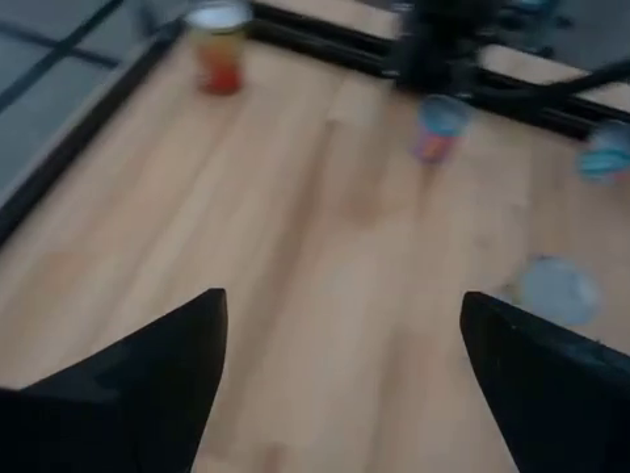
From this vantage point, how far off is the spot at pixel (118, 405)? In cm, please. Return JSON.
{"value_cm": 5.6}

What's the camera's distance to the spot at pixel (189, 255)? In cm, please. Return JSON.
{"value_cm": 43.6}

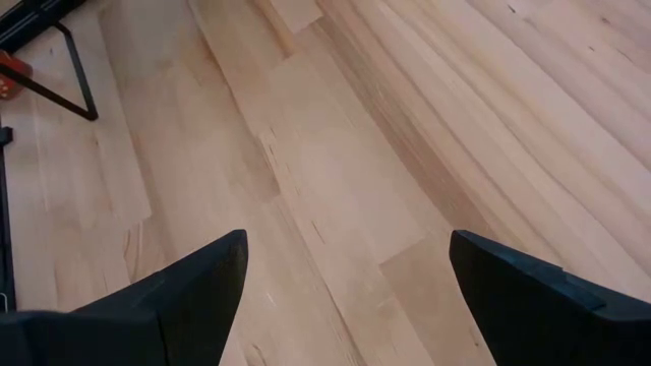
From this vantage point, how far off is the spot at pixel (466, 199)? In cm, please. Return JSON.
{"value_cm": 27.2}

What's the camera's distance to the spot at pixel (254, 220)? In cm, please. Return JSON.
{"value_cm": 32.0}

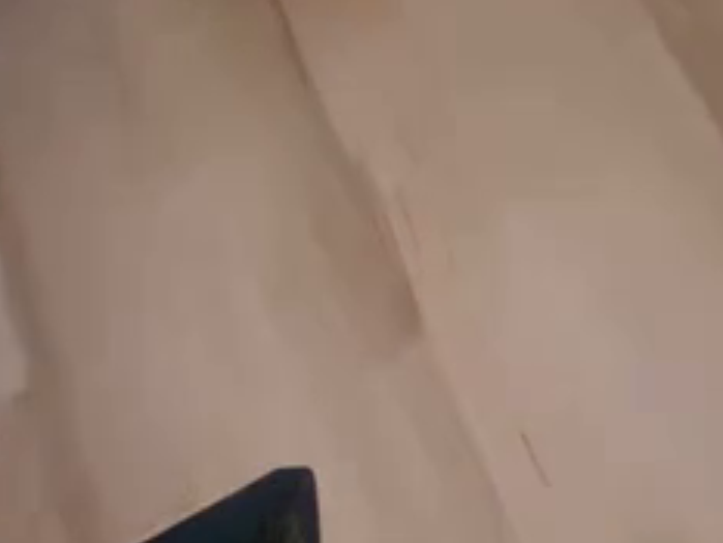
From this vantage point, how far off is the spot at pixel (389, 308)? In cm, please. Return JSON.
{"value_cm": 33.0}

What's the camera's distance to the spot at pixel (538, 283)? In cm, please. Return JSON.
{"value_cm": 31.1}

